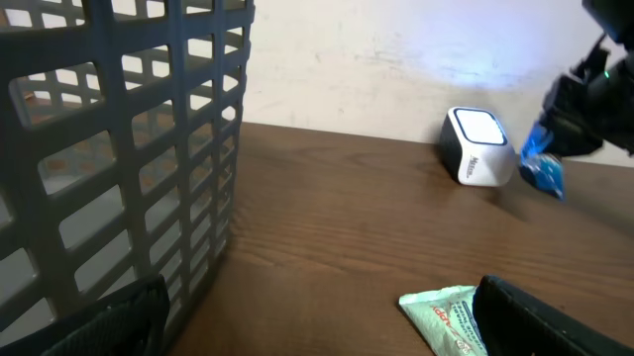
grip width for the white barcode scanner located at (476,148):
117 millimetres
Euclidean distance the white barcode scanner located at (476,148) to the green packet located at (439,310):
282 millimetres
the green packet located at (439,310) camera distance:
270 millimetres
